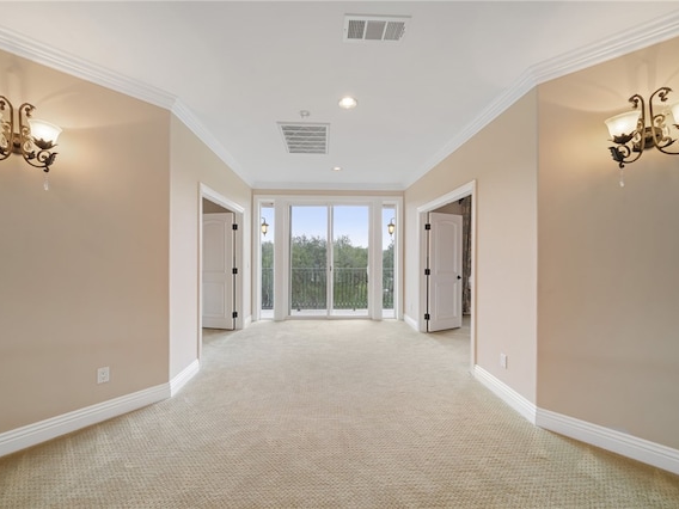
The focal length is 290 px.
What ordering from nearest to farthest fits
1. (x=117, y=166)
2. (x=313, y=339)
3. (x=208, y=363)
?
(x=117, y=166), (x=208, y=363), (x=313, y=339)

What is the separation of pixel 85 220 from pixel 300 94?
197 centimetres

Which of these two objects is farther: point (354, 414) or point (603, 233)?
point (354, 414)

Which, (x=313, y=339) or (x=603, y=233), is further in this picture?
(x=313, y=339)

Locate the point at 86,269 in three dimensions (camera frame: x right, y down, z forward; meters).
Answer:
(-1.91, 0.11, 2.21)

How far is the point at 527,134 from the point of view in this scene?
2337mm

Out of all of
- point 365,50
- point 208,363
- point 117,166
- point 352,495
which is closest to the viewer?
point 352,495

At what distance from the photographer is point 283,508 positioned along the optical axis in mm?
1531

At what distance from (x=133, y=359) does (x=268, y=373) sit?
1.29 m

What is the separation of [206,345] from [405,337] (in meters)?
2.93

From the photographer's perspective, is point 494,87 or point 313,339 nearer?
point 494,87

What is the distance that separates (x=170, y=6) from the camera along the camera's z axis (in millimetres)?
1659

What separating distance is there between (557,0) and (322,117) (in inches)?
76.3

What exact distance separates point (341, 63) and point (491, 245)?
2059 mm

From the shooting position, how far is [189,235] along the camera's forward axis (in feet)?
9.87

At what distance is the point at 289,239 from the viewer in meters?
5.72

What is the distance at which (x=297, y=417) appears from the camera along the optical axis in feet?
7.80

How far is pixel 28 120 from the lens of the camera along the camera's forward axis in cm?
196

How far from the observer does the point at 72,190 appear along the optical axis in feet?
7.06

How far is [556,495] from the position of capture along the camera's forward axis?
1.63 meters

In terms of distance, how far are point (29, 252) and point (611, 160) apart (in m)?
3.96

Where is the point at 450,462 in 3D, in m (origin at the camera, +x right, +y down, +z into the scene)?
(0.70, 1.33, 1.87)

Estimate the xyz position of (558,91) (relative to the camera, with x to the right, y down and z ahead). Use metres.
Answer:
(1.61, -1.20, 2.17)
